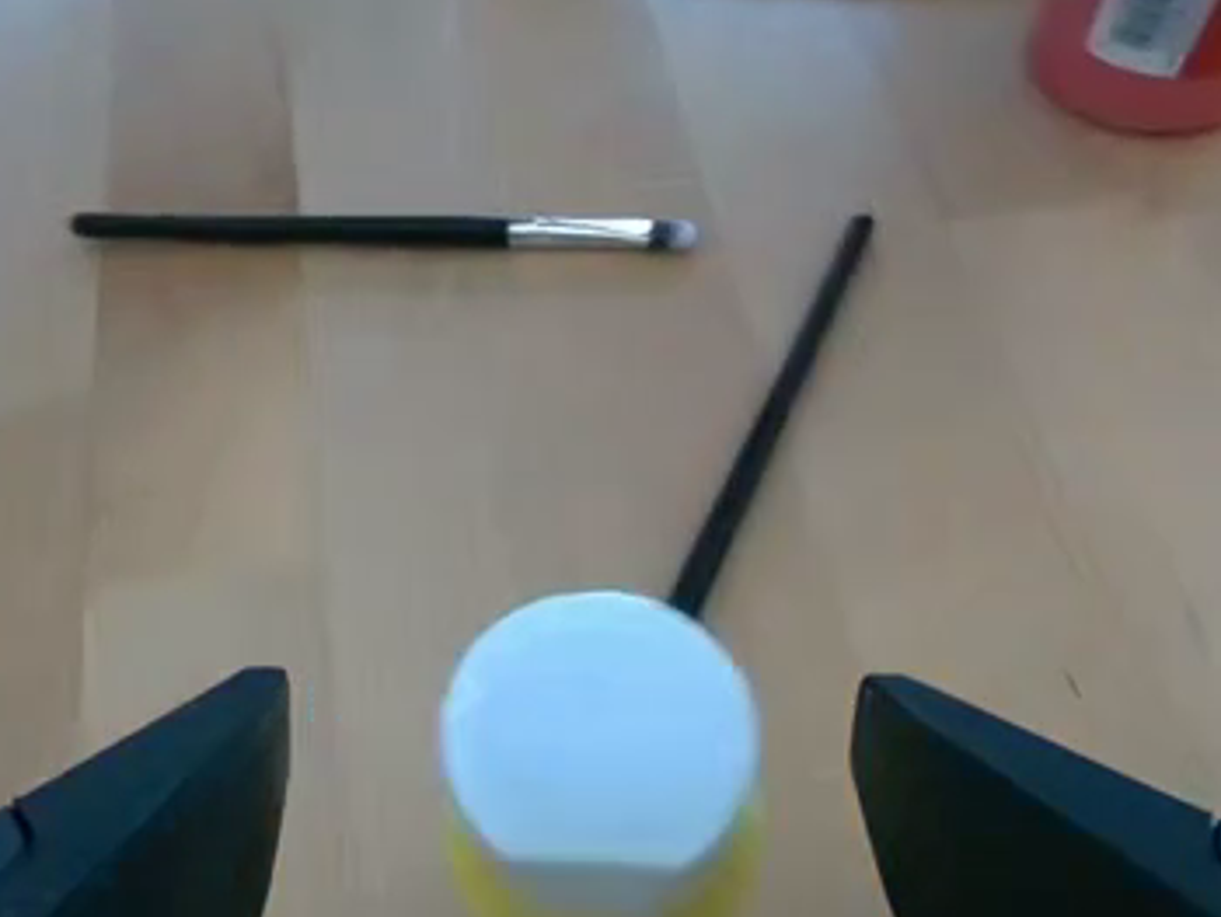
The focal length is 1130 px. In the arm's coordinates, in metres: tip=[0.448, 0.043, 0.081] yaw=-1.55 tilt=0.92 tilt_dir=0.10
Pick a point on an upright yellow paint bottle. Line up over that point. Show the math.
Upright yellow paint bottle: pixel (598, 800)
Spot straight below the gripper: (568, 720)
Error right in the image: about 0.003 m
Error up in the image: about -0.012 m
Image right, in the arm's axes = (cos(yaw), sin(yaw)) = (cos(-1.55), sin(-1.55)) = (0.021, -1.000)
Image up, in the arm's axes = (-sin(yaw), cos(yaw)) = (1.000, 0.021)
Move = error right * image right + error up * image up = 0.003 * (0.021, -1.000) + (-0.012) * (1.000, 0.021) = (-0.012, -0.003) m
Target = tip + move = (0.448, 0.043) + (-0.012, -0.003) = (0.436, 0.040) m
Length of the move = sqrt((-0.012)^2 + (-0.003)^2) = 0.012 m
Lined up before moving (within 0.02 m)? 0.012 < 0.02, so yes
